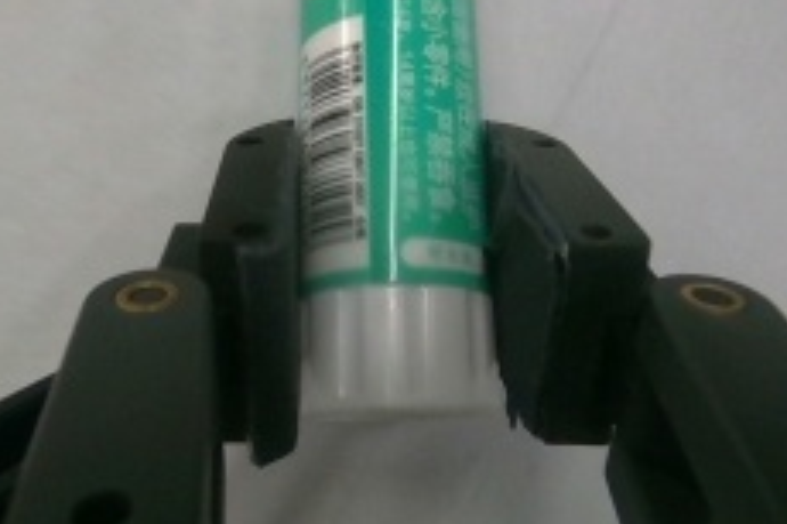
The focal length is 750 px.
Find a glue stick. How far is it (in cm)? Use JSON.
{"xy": [391, 128], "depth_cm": 8.3}
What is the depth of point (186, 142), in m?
0.119
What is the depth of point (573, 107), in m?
0.125
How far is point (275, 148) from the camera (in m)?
0.091
